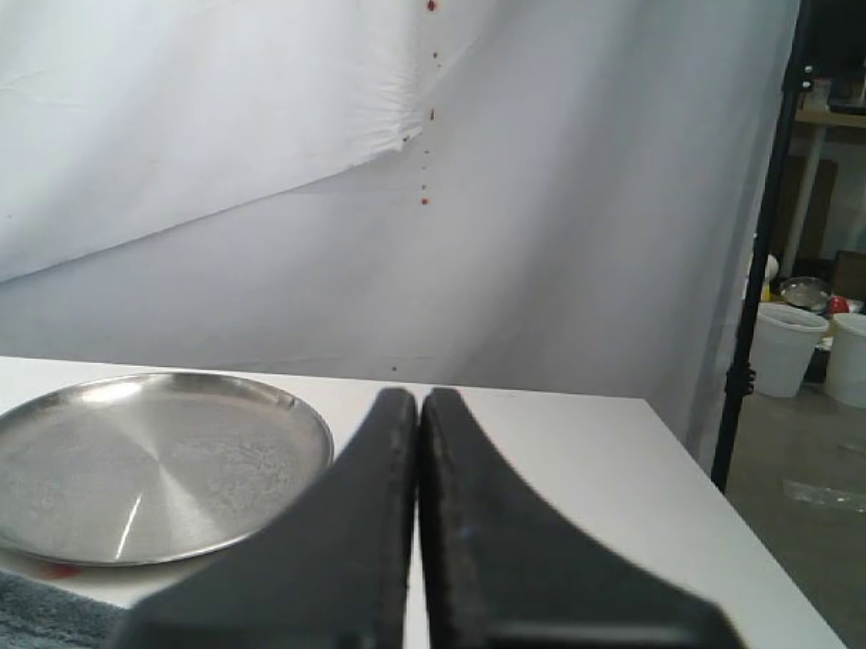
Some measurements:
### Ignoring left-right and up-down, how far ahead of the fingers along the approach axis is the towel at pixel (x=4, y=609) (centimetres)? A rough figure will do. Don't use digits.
nineteen centimetres

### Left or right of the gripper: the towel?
left

